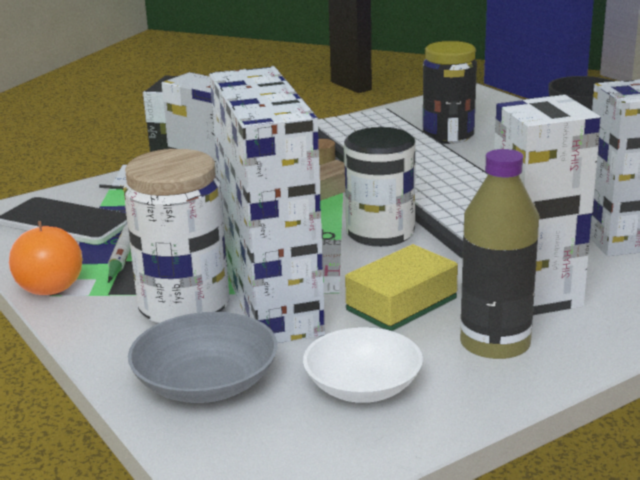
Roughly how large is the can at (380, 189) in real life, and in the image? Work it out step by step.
True size ≈ 12.5 cm
Edge pixels: (380, 127), (380, 246)
Size in pixels = 246 − 127 = 119 px
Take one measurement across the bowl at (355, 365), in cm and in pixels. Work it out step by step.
True size ≈ 9.5 cm
Edge pixels: (304, 365), (421, 365)
Size in pixels = 421 − 304 = 117 px
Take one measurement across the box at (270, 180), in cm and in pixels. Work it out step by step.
True size ≈ 25.3 cm
Edge pixels: (261, 68), (283, 341)
Size in pixels = √((283 − 261)² + (341 − 68)²) = 274 px
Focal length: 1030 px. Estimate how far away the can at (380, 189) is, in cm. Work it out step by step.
Distance from the camera = focal length × true size ÷ size in pixels = 1030 × 12.5 ÷ 119 = 108.2 cm
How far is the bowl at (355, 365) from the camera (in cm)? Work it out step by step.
Distance from the camera = focal length × true size ÷ size in pixels = 1030 × 9.5 ÷ 117 = 83.6 cm
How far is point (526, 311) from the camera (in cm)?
87.1
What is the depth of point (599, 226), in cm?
105.8
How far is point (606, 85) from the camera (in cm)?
102.5
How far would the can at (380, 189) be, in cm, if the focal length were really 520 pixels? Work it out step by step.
Distance from the camera = focal length × true size ÷ size in pixels = 520 × 12.5 ÷ 119 = 54.6 cm
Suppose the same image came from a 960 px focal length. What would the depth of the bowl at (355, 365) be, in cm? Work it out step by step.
Distance from the camera = focal length × true size ÷ size in pixels = 960 × 9.5 ÷ 117 = 77.9 cm
